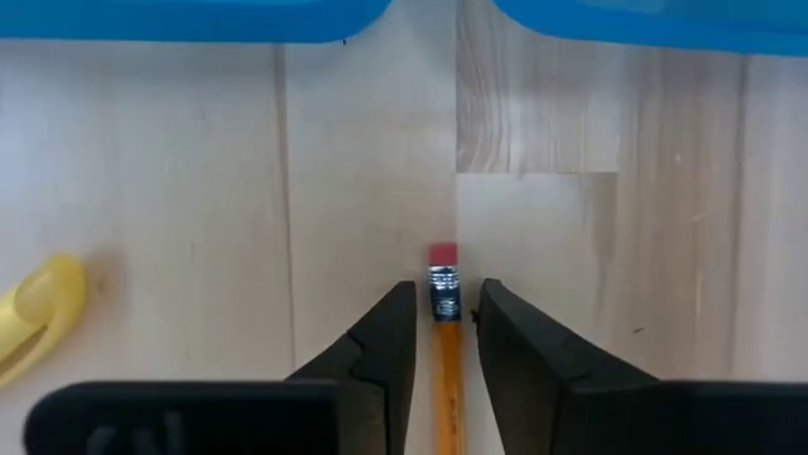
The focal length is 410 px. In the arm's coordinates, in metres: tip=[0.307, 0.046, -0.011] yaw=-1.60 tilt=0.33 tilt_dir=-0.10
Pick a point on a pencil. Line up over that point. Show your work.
Pencil: pixel (445, 278)
Spot straight below the gripper: (448, 299)
Gap right in the picture ~ -0.001 m
Gap up in the picture ~ 0.006 m
Picture right, in the arm's axes = (cos(yaw), sin(yaw)) = (cos(-1.60), sin(-1.60)) = (-0.029, -1.000)
Picture up, in the arm's axes = (-sin(yaw), cos(yaw)) = (1.000, -0.029)
Move = gap right * picture right + gap up * picture up = -0.001 * (-0.029, -1.000) + 0.006 * (1.000, -0.029) = (0.006, 0.001) m
Goal = tip + move = (0.307, 0.046) + (0.006, 0.001) = (0.313, 0.047) m
Distance to move = sqrt(0.006**2 + 0.001**2) = 0.006 m
Lined up before moving (within 0.02 m)? 0.006 < 0.02, so yes
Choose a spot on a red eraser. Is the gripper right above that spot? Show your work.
Red eraser: pixel (442, 250)
Spot straight below the gripper: (448, 299)
Gap right in the picture ~ -0.002 m
Gap up in the picture ~ 0.013 m
Picture right, in the arm's axes = (cos(yaw), sin(yaw)) = (cos(-1.60), sin(-1.60)) = (-0.029, -1.000)
Picture up, in the arm's axes = (-sin(yaw), cos(yaw)) = (1.000, -0.029)
Move = gap right * picture right + gap up * picture up = -0.002 * (-0.029, -1.000) + 0.013 * (1.000, -0.029) = (0.013, 0.002) m
Goal = tip + move = (0.307, 0.046) + (0.013, 0.002) = (0.320, 0.048) m
Distance to move = sqrt(0.013**2 + 0.002**2) = 0.013 m
Lined up (within 0.02 m)? 0.013 < 0.02, so yes
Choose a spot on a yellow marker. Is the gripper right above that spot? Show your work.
Yellow marker: pixel (43, 303)
Spot straight below the gripper: (448, 299)
Gap right in the picture ~ -0.101 m
Gap up in the picture ~ 0.000 m
Picture right, in the arm's axes = (cos(yaw), sin(yaw)) = (cos(-1.60), sin(-1.60)) = (-0.029, -1.000)
Picture up, in the arm's axes = (-sin(yaw), cos(yaw)) = (1.000, -0.029)
Move = gap right * picture right + gap up * picture up = -0.101 * (-0.029, -1.000) + 0.000 * (1.000, -0.029) = (0.003, 0.101) m
Goal = tip + move = (0.307, 0.046) + (0.003, 0.101) = (0.310, 0.147) m
Distance to move = sqrt(0.003**2 + 0.101**2) = 0.101 m
Lined up (within 0.02 m)? 0.101 >= 0.02, so no
